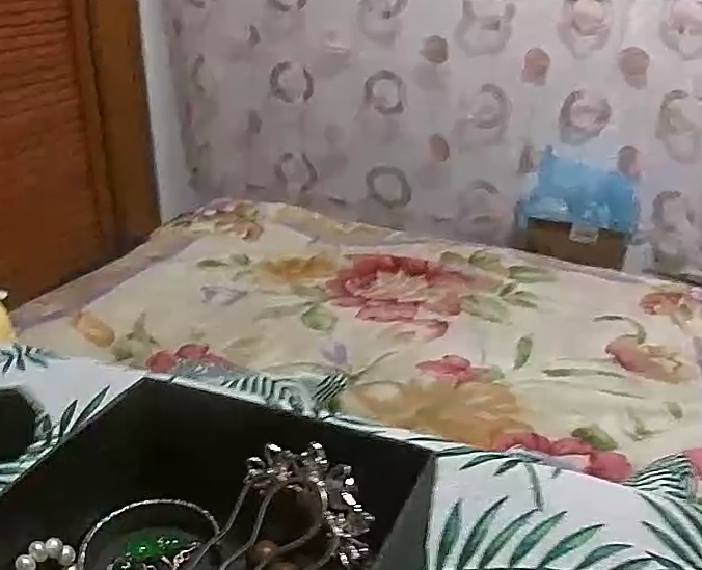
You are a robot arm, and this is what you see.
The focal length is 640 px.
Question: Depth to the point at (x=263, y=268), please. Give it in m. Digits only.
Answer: 1.25

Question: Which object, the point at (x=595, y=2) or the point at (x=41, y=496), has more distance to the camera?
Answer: point at (x=595, y=2)

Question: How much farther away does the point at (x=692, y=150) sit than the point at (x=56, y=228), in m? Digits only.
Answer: 0.54

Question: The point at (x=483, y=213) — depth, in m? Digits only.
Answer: 2.09

